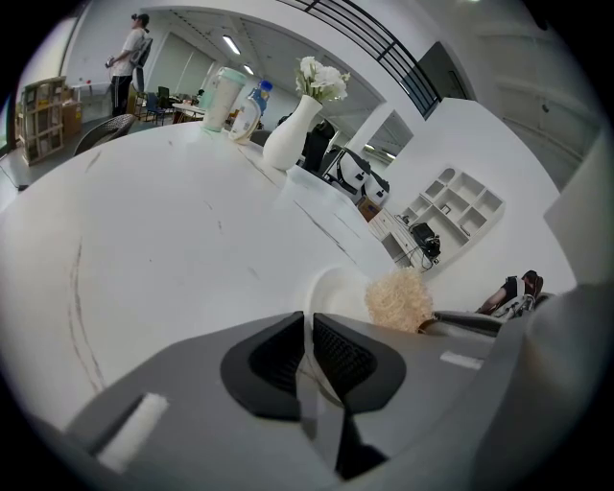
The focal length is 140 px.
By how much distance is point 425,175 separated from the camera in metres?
1.96

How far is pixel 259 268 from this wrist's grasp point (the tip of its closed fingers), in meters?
0.06

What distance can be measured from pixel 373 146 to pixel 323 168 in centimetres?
510.2

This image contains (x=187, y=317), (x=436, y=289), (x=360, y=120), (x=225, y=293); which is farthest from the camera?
(x=360, y=120)

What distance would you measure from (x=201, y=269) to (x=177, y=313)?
38mm

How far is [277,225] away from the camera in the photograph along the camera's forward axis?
0.20 metres

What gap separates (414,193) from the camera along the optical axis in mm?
2079

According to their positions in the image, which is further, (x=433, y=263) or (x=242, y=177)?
(x=433, y=263)

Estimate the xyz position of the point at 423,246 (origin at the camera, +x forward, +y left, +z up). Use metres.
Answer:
(1.379, -1.338, -0.046)

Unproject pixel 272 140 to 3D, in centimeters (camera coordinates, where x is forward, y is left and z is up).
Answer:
(32.4, 8.4, 26.5)

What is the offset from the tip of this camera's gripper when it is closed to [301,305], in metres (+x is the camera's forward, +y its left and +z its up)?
(0.020, 0.012, -0.006)

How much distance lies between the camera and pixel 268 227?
18.2 centimetres

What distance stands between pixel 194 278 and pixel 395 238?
1971 millimetres

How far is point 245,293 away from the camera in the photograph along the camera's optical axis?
0.11 metres

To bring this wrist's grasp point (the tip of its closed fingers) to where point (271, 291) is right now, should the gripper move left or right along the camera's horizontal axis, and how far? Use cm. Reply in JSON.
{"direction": "left", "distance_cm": 3.8}

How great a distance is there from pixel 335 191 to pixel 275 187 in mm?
393

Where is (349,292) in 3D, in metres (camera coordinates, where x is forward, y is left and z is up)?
(0.174, -0.056, -0.062)

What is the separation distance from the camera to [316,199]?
1.207ft

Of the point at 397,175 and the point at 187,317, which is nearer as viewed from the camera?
the point at 187,317

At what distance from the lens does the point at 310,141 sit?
1.33 meters

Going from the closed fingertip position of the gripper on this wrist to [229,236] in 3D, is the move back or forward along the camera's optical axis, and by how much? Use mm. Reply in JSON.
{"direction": "forward", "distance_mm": 28}

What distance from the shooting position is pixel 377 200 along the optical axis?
249.5 centimetres

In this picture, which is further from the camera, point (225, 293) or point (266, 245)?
point (266, 245)

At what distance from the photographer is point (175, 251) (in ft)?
0.31

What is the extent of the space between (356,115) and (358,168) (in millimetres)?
3769

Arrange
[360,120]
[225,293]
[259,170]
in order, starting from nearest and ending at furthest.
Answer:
[225,293] → [259,170] → [360,120]

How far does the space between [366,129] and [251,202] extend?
10.800 feet
